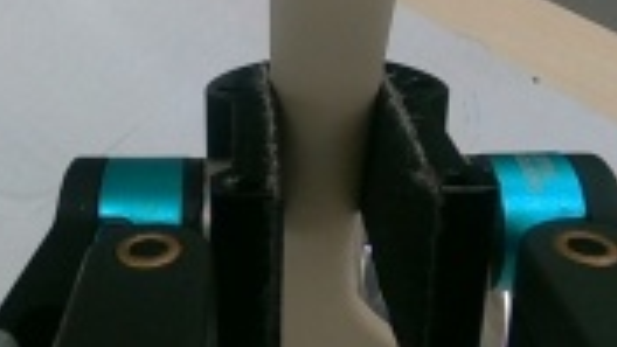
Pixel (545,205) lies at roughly 3.2 in from the camera.
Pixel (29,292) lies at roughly 2.9 in from the camera.
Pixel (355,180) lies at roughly 4.5 in from the camera.
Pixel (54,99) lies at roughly 15.6 in from the camera.
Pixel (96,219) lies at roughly 3.2 in from the camera.
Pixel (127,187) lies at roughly 3.3 in from the camera.
